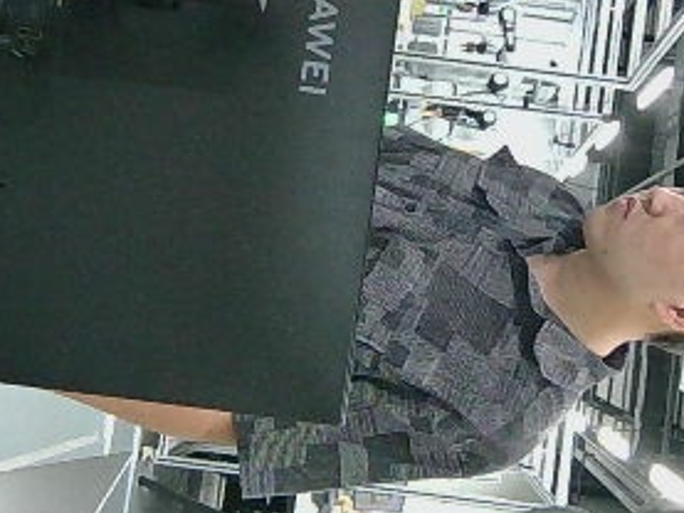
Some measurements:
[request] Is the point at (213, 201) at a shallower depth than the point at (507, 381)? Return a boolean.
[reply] true
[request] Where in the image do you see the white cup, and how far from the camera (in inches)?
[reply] I don't see any white cup in this image.
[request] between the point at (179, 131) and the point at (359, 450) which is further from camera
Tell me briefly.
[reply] the point at (359, 450)
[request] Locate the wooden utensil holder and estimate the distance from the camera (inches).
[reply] I can't tell, because I don't see any wooden utensil holder.
